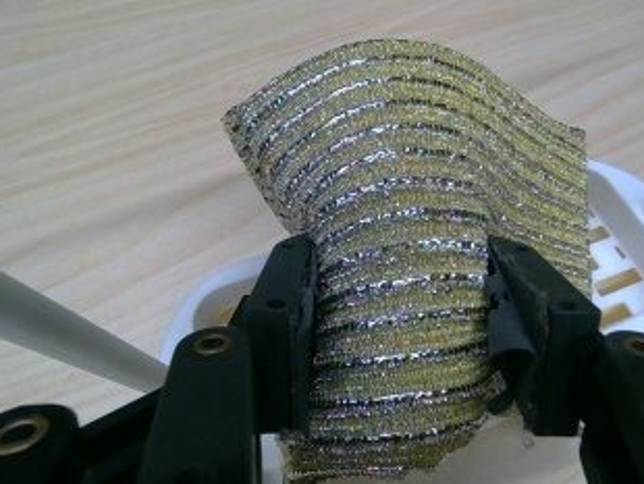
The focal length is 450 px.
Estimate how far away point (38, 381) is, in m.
0.152
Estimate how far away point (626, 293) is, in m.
0.147
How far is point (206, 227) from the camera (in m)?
0.178
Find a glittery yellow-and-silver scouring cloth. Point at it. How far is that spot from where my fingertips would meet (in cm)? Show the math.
Where the fingertips would meet: pixel (400, 279), depth: about 11.4 cm
Glittery yellow-and-silver scouring cloth: pixel (406, 160), depth: about 9.1 cm
Ahead = object depth - fingertip depth = 9.1 - 11.4 = -2.3 cm
Right of the fingertips: about -0.1 cm
Down from the fingertips: about -2.5 cm
Distance = sqrt(ahead^2 + right^2 + down^2) = sqrt((-2.3)^2 + (-0.1)^2 + (-2.5)^2) = 3.4 cm
